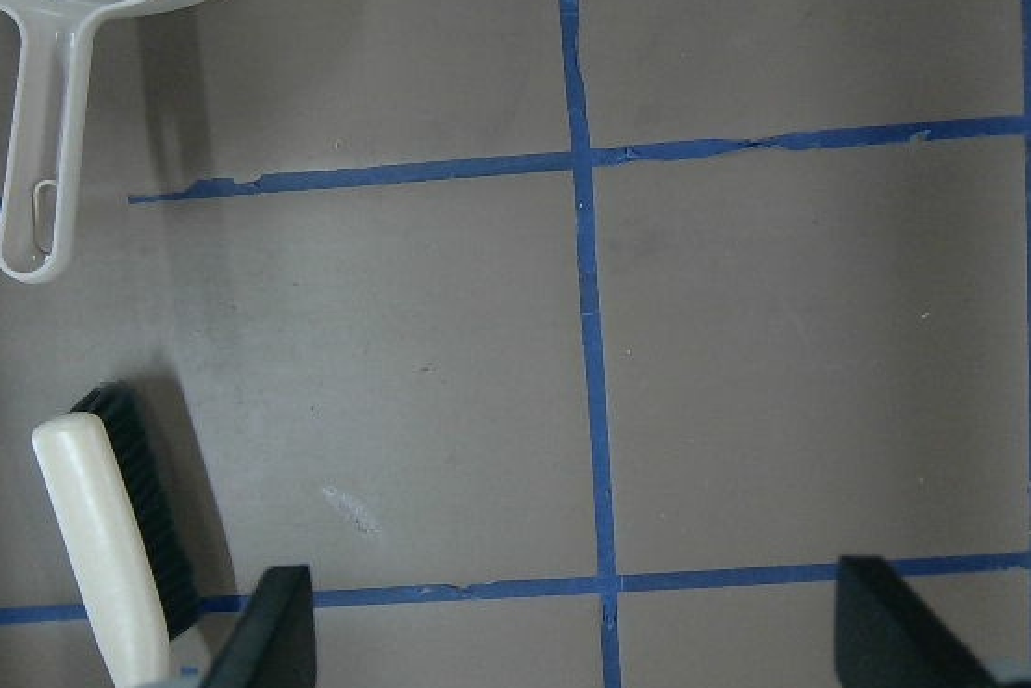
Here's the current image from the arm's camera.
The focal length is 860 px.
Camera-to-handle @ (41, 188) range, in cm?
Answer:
40.4
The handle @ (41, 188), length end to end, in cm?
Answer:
13.0
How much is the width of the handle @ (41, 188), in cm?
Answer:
3.1
